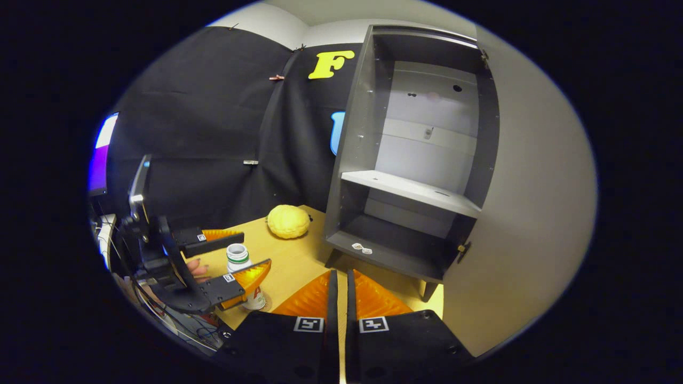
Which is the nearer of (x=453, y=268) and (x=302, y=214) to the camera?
(x=453, y=268)

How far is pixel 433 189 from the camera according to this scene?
42.2 centimetres

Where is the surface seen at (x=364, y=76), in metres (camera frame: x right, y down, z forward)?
(0.057, -0.358, 0.340)

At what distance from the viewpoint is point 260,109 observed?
856 millimetres

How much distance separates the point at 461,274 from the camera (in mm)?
236

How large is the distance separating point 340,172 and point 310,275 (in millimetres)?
365

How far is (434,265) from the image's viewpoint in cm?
37.4

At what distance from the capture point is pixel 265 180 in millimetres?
1002

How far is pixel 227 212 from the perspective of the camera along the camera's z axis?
2.723ft

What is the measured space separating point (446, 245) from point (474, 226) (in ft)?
0.72

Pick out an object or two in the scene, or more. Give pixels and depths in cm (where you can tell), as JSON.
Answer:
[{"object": "pale grey cabinet door", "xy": [533, 224]}, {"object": "bottle", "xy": [240, 266]}, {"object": "dark grey two-shelf cabinet", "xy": [416, 160], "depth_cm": 52.3}]

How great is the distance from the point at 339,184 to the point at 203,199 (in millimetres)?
808

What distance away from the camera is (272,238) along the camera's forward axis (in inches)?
24.27

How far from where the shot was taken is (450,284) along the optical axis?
0.26 m

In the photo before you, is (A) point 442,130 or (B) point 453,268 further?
(A) point 442,130

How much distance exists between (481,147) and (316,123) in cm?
78.5

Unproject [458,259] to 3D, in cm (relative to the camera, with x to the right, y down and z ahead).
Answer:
(25.0, 15.6, 28.6)

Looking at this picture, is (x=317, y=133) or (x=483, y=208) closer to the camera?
(x=483, y=208)
